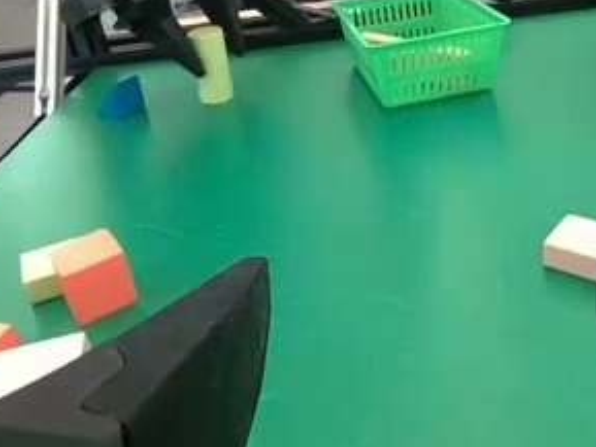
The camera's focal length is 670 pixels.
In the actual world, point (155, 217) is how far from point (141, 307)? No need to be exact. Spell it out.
nine centimetres
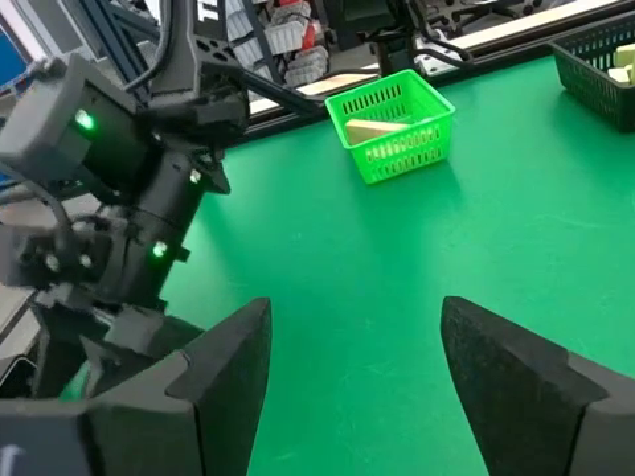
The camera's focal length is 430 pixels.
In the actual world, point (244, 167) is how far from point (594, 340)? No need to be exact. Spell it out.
forty-five centimetres
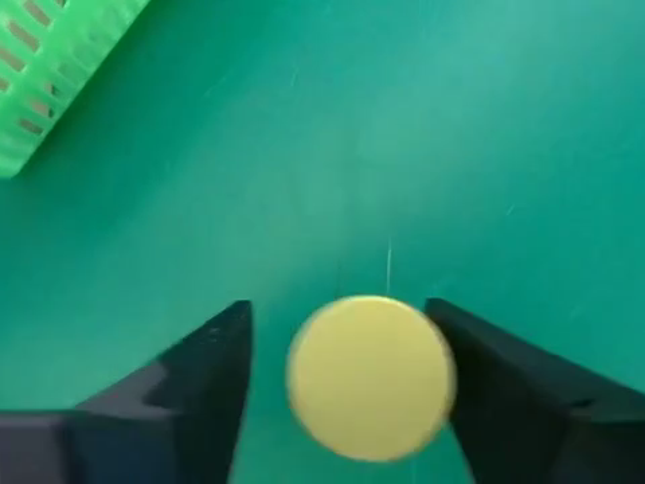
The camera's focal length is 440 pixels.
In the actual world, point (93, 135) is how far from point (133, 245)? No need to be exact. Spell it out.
four centimetres
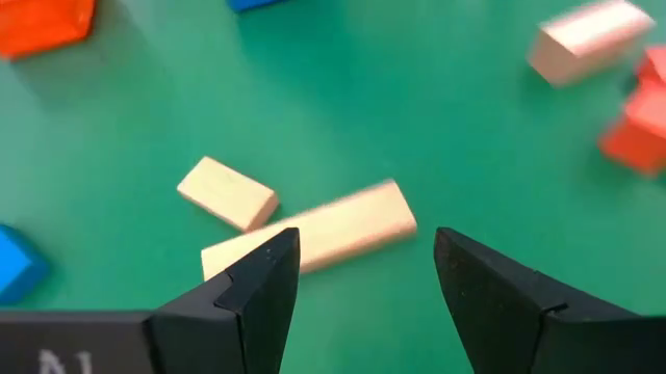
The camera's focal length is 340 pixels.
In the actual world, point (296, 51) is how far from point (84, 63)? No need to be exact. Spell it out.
twenty-one centimetres
